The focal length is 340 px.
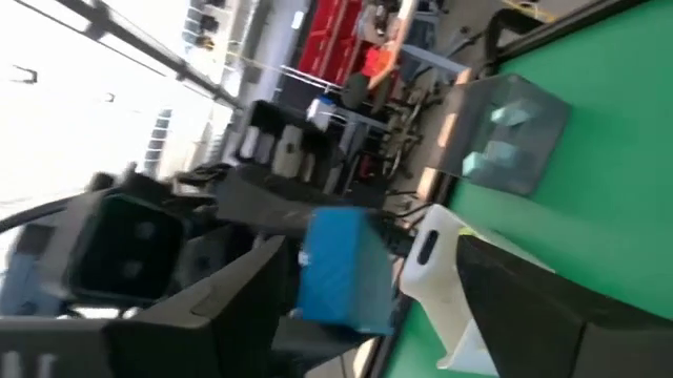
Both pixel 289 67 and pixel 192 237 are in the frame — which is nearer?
pixel 192 237

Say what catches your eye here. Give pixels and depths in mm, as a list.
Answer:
- block (339,266): 95 mm

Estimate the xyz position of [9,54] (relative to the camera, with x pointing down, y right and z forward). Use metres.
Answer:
(-0.844, -2.016, 2.069)

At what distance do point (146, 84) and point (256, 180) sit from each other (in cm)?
375.5

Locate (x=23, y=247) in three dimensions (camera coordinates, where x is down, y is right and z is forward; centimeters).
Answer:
(2.8, -15.8, 16.9)

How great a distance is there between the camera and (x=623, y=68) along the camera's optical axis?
0.342 m

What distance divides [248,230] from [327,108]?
3669mm

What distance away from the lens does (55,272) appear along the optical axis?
0.454 ft

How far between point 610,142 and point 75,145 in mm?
3518

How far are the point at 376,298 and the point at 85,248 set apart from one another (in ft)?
0.398

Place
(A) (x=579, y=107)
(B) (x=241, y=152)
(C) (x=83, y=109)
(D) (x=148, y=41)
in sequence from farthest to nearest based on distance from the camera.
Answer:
(C) (x=83, y=109), (D) (x=148, y=41), (A) (x=579, y=107), (B) (x=241, y=152)

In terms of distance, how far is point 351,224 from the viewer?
100 millimetres

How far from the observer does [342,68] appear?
364.2 cm

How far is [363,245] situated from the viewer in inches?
3.91

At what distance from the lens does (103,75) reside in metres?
2.785

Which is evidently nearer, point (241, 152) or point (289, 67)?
point (241, 152)

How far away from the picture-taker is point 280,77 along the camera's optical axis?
3.999 metres

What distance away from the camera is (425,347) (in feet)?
1.769
